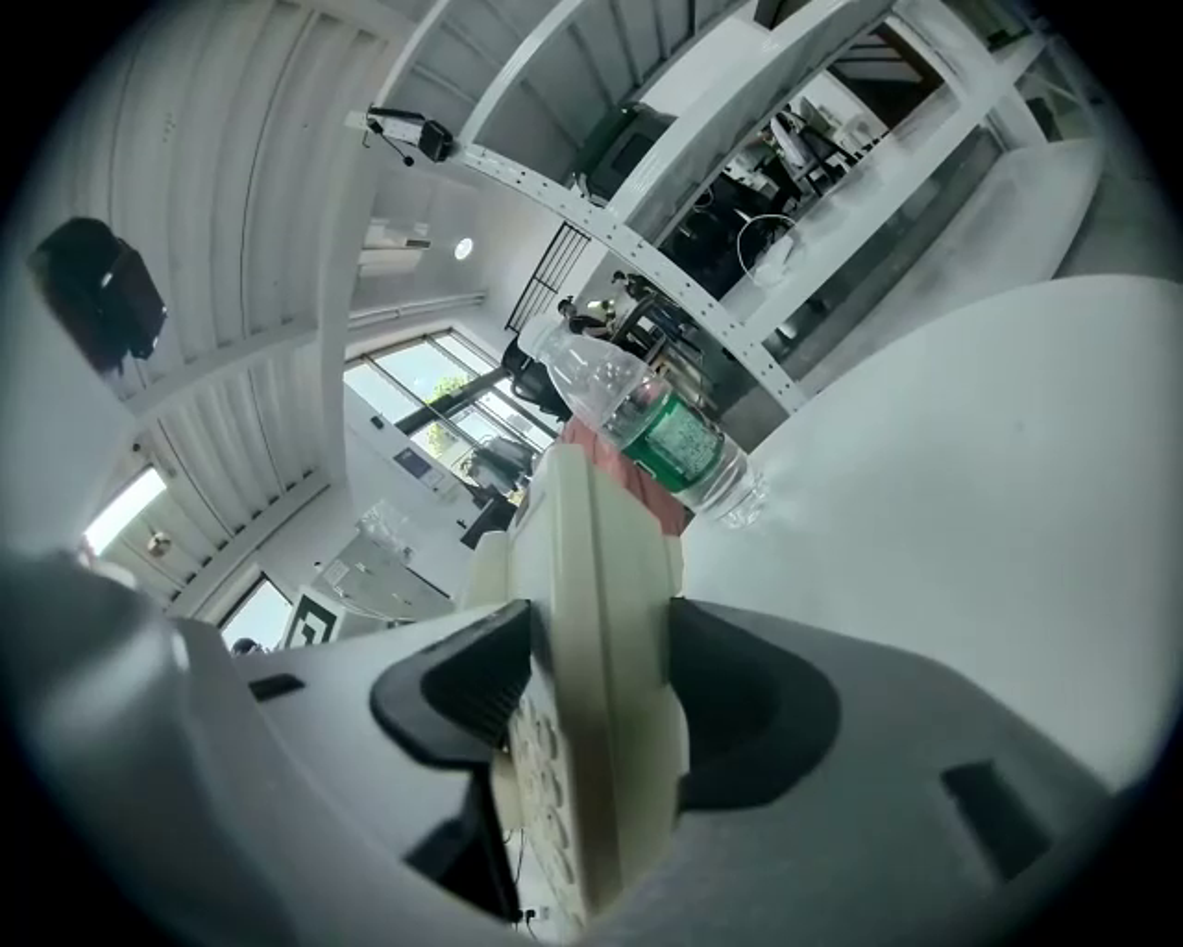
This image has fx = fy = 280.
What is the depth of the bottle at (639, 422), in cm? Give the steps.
Real size ≈ 5.7 cm
Opposite edges: (618, 448), (670, 385)
Size in pixels = √((670 − 618)² + (448 − 385)²) = 82 px
Distance from the camera = focal length × real size / size in pixels = 280 × 5.7 / 82 = 19.5 cm
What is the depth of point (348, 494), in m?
2.586
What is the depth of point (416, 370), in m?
4.883
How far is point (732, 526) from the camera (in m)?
0.207
